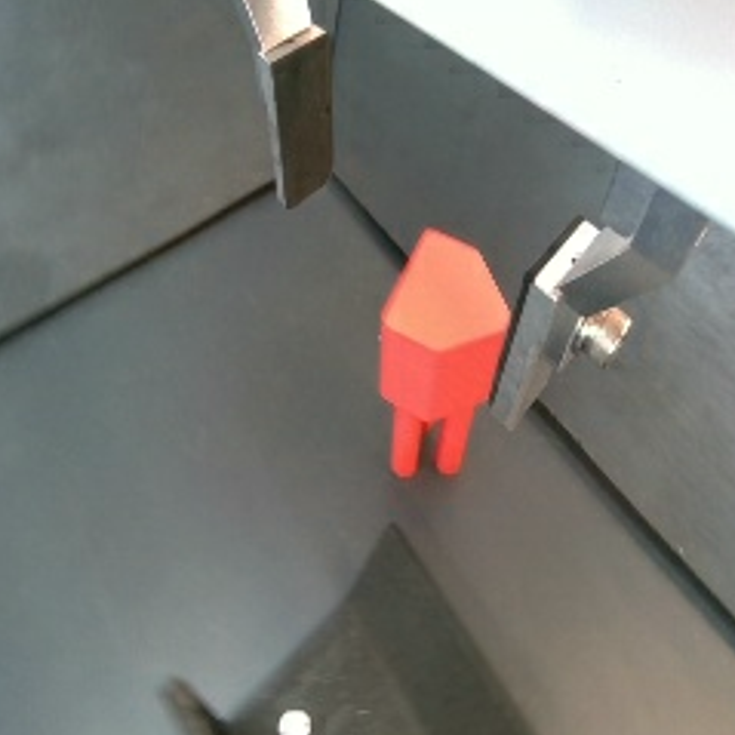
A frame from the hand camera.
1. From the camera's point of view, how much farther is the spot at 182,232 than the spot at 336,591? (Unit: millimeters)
121 millimeters
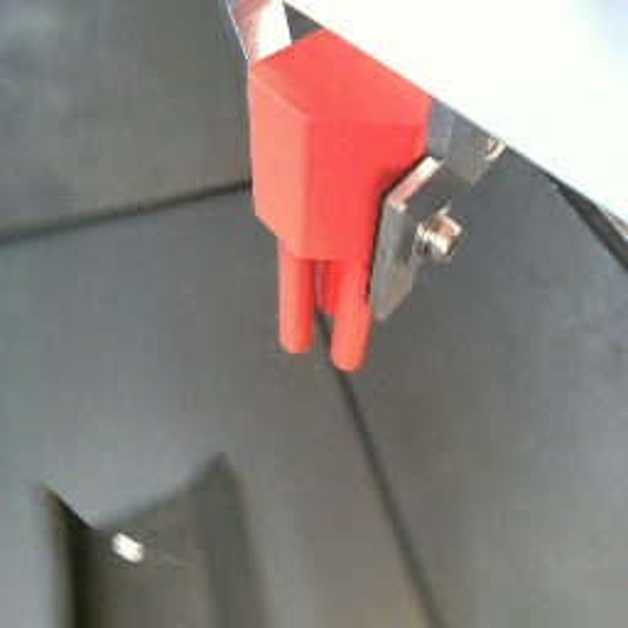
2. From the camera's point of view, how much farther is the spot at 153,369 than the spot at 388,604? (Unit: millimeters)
66 millimeters
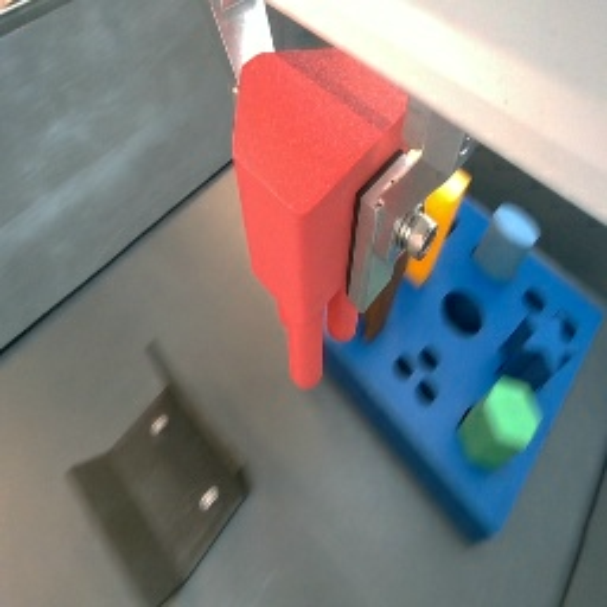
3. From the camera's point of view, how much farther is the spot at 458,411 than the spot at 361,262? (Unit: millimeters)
215 millimeters
